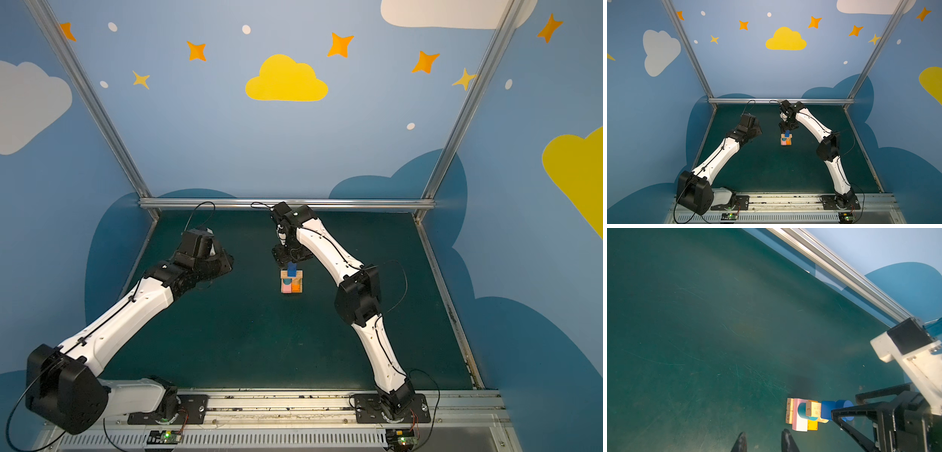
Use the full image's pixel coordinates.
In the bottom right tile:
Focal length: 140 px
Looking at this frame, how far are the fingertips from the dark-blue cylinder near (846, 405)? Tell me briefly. It measures 0.199 metres.
